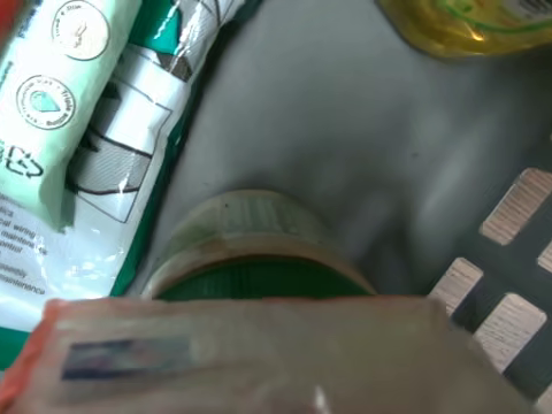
> If I drew a straight line from the yellow bottle located at (492, 24) to the pale green wipes pack located at (45, 105), how long would it be? A rough figure will do. Answer in a sentence.
Measured in 3D, the distance from the yellow bottle located at (492, 24) to the pale green wipes pack located at (45, 105) is 4 in.
> how far away is the surface at (314, 201) from the surface at (116, 40)
A rough figure will do. Answer in a sentence.
The estimated distance from the surface at (314, 201) to the surface at (116, 40) is 3 in.
> Compare the depth of the surface at (373, 179) and the surface at (43, 30); which is closer to the camera? Answer in a sentence.
Of the surface at (373, 179) and the surface at (43, 30), nearest the camera position is the surface at (43, 30).
> Is the yellow bottle located at (492, 24) less than 1.4 in out from the lens?
nope
